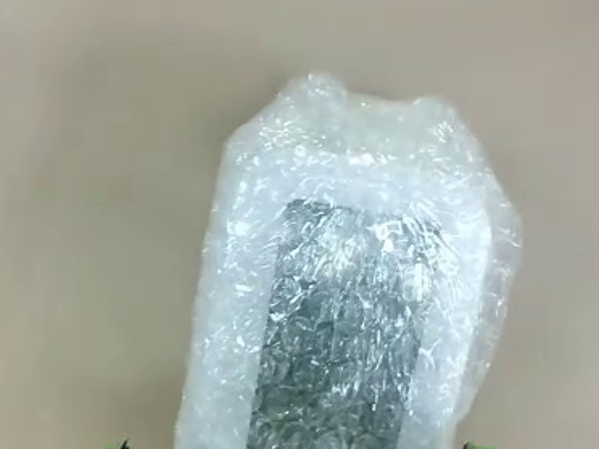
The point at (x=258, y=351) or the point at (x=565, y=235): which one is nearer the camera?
the point at (x=258, y=351)
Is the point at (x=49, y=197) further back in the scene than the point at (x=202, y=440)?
yep
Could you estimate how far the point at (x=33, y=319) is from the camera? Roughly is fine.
8 inches
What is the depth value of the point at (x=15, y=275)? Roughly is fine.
8 inches
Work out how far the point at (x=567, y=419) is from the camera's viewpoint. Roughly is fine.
8 inches
